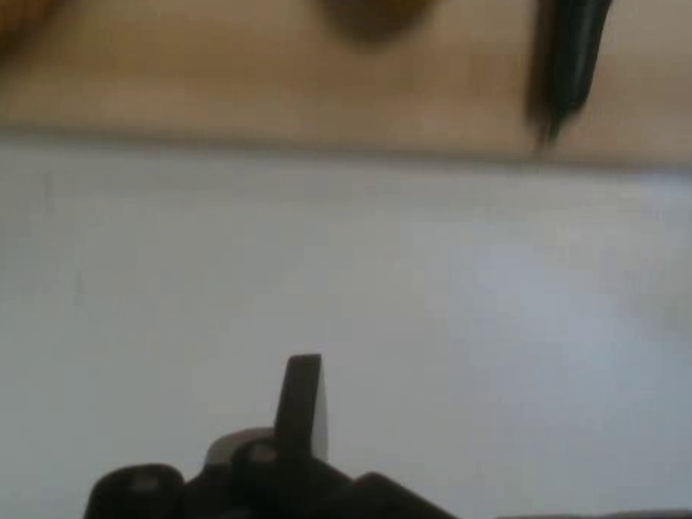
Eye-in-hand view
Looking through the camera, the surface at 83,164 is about 42 cm away.
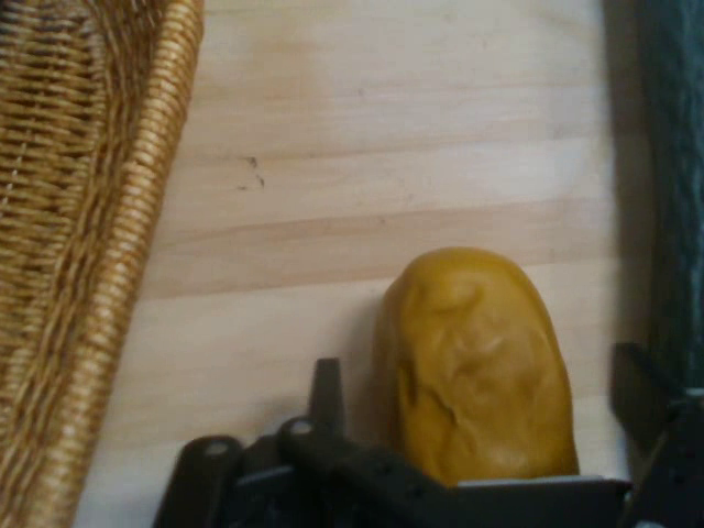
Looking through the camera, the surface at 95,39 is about 24 cm away.
